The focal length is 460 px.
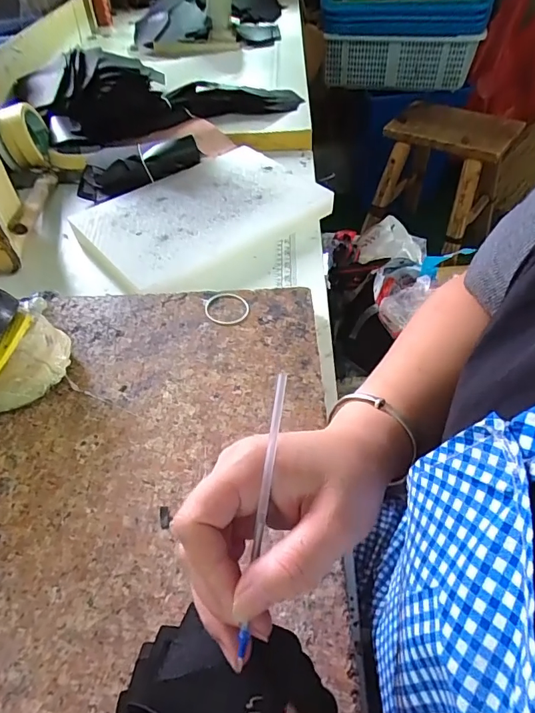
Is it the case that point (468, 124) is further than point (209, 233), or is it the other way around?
point (468, 124)

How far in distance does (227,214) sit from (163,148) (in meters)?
0.139

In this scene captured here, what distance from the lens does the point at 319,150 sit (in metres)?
1.872

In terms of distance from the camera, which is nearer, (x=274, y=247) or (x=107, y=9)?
(x=274, y=247)

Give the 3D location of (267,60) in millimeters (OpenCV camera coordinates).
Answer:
(-1, -628, 968)

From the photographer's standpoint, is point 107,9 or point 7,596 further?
point 107,9

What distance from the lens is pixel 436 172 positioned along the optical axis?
63.94 inches

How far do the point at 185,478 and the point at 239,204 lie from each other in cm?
38.1

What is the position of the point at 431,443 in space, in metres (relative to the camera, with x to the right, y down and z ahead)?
(0.094, 0.050, 0.263)

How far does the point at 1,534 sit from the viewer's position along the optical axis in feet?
1.064

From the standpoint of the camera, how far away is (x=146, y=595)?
297 mm

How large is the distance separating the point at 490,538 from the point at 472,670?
0.039 meters

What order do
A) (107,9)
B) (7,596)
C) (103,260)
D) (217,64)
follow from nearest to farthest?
(7,596) < (103,260) < (217,64) < (107,9)

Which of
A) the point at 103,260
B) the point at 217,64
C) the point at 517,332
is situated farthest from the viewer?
the point at 217,64

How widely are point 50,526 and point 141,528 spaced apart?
0.216 feet

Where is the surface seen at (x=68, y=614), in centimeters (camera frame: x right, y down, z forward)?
(-12.7, 16.4, 29.1)

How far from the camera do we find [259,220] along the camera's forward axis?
583 mm

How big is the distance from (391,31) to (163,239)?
1.299m

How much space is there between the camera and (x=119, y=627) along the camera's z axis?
286 millimetres

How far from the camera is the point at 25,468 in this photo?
35.7 centimetres

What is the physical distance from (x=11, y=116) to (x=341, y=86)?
1270 mm

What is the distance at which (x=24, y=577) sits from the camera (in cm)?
30.5

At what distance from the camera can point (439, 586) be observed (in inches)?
6.22
